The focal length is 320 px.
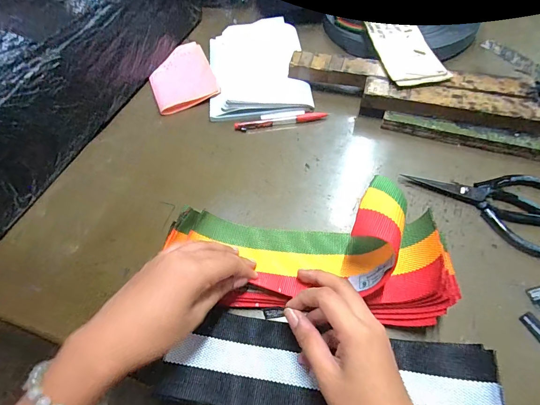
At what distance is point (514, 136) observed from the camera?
40.9 cm

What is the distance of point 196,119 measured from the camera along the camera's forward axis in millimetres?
482

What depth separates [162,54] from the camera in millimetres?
545

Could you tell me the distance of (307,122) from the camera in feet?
1.537

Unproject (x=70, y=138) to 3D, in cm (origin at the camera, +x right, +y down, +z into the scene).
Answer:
(-26.5, -8.5, 42.5)

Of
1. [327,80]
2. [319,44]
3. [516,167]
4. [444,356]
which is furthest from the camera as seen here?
[319,44]

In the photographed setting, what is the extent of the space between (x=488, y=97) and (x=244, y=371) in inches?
17.57

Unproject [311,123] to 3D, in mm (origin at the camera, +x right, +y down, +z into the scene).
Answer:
(61, -114, 465)

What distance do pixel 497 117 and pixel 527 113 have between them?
3.4 cm

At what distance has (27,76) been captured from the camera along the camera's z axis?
0.356 meters

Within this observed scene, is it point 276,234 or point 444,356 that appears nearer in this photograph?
point 444,356

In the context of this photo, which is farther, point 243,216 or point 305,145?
point 305,145

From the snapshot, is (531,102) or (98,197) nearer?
(531,102)

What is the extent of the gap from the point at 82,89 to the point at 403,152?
42.8cm

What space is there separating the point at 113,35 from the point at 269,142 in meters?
0.252

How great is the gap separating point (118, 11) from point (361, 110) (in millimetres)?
360

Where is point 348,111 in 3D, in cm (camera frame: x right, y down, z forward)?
(11.7, -13.4, 47.4)

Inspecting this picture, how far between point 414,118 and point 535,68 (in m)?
0.179

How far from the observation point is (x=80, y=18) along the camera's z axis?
0.401m

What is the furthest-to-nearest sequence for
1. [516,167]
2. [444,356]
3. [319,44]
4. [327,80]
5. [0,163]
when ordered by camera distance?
[319,44] > [327,80] > [516,167] > [0,163] > [444,356]

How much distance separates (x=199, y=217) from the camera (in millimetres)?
330

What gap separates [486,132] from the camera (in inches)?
16.38

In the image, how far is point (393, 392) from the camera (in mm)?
225
